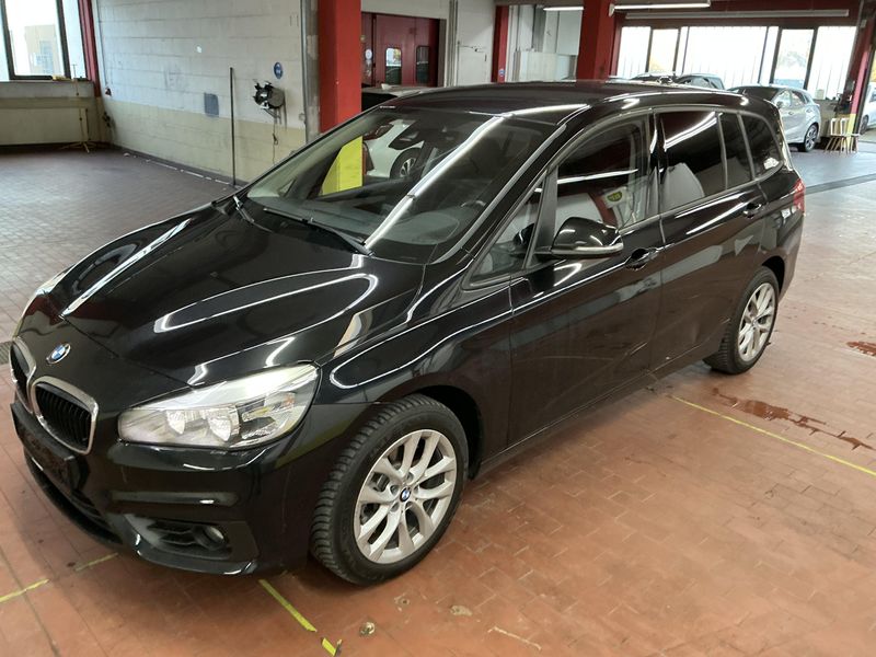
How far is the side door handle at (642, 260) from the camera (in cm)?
300.0
